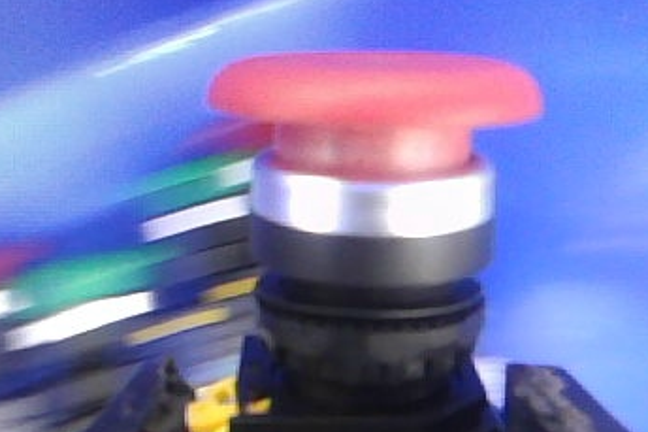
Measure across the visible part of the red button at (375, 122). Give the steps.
True span ≈ 1.4 cm
Edges: (375, 51), (375, 178)
Apparent span = 178 − 51 = 127 px
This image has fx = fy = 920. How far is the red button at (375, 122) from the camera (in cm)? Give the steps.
Depth = focal length × true span / apparent span = 920 × 1.4 / 127 = 10.1 cm
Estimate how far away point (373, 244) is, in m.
0.099
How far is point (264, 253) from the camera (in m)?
0.106
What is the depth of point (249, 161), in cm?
25.9
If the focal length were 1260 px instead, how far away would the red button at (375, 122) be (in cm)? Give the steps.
Depth = focal length × true span / apparent span = 1260 × 1.4 / 127 = 13.9 cm
